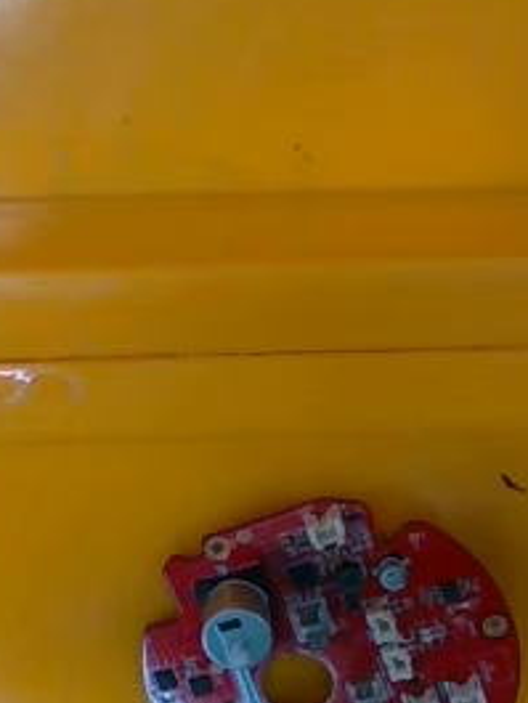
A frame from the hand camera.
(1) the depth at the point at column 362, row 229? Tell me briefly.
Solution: The range from the camera to the point at column 362, row 229 is 20.7 centimeters.
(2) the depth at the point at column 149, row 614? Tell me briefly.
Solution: The range from the camera to the point at column 149, row 614 is 25.5 centimeters.
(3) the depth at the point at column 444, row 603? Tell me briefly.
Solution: The range from the camera to the point at column 444, row 603 is 25.4 centimeters.
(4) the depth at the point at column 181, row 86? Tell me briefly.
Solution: The range from the camera to the point at column 181, row 86 is 22.7 centimeters.
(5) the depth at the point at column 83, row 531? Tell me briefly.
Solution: The range from the camera to the point at column 83, row 531 is 24.7 centimeters.
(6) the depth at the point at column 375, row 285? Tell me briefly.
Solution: The range from the camera to the point at column 375, row 285 is 17.7 centimeters.
